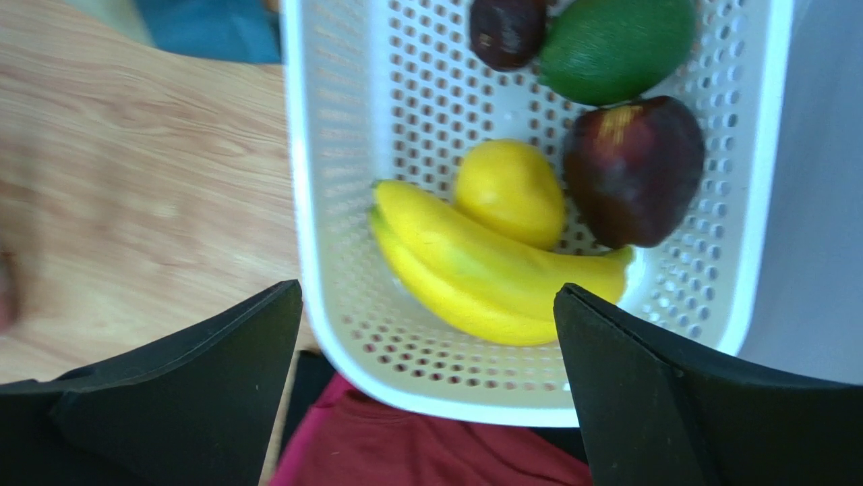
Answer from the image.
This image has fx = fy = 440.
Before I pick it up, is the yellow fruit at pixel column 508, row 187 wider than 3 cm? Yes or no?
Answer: Yes.
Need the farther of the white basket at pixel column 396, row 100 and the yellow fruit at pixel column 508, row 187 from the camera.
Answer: The white basket.
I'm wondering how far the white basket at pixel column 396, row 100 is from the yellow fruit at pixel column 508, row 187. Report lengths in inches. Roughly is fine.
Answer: 5 in.
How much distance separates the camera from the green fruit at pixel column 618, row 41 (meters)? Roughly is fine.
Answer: 0.22 m.
